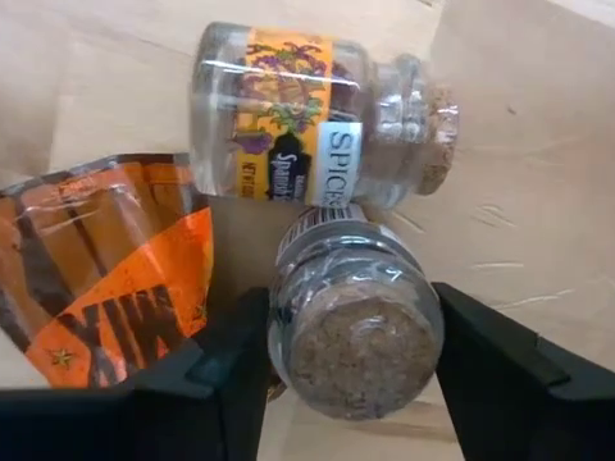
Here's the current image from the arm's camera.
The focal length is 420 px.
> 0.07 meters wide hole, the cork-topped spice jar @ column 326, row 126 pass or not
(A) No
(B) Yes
(B)
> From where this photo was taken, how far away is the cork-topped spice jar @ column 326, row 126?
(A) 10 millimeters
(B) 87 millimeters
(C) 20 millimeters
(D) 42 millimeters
(B)
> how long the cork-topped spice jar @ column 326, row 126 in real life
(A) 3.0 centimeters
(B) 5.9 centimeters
(B)
